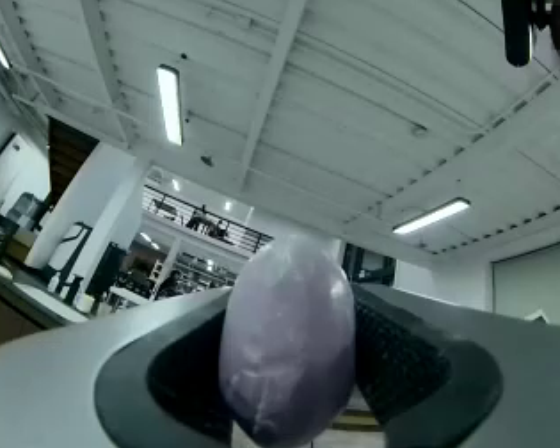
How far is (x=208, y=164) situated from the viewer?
2.996 meters

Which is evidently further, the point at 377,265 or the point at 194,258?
the point at 194,258

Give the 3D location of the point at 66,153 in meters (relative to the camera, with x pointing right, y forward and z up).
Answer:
(-4.009, 4.206, 1.088)

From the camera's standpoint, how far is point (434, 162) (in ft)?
7.665

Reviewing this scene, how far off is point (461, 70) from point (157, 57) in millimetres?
2610

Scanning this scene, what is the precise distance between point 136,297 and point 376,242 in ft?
11.656

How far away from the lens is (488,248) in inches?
137.73

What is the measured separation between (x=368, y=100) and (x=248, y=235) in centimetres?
749.1

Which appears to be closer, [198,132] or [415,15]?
[415,15]

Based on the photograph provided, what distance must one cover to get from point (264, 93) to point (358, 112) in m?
0.814

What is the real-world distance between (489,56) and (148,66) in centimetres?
297.4

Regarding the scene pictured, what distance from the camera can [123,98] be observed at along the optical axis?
9.542 feet

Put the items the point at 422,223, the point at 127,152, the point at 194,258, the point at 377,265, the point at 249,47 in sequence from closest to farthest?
the point at 249,47
the point at 422,223
the point at 127,152
the point at 377,265
the point at 194,258

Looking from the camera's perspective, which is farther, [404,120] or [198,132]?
[198,132]

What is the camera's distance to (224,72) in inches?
81.28

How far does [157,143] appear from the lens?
376.0cm

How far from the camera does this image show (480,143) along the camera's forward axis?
1.849m

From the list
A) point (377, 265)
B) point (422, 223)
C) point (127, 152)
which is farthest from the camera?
point (377, 265)

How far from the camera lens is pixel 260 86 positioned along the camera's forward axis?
6.907 feet

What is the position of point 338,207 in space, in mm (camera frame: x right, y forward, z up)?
(839, 3822, 226)

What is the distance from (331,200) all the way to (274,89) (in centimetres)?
204.3

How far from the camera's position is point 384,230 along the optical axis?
4118mm

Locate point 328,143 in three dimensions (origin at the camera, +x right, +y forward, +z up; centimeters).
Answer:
(48.1, 256.1, 79.5)
